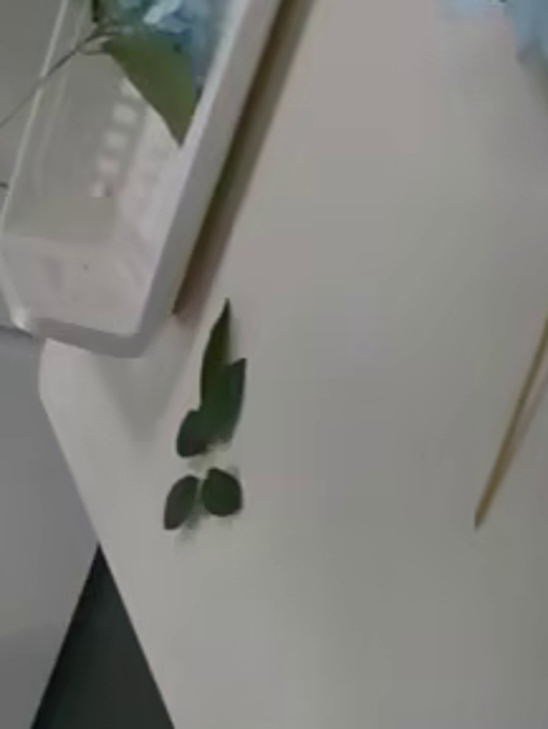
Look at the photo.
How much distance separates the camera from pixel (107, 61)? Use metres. approx. 0.889 metres
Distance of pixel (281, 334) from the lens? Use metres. approx. 0.604 metres
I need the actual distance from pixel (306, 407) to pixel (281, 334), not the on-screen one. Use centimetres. approx. 6.6 centimetres
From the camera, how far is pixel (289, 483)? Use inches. approx. 21.8 inches
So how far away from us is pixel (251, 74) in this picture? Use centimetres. approx. 68.8 centimetres
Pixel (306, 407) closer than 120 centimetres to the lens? yes
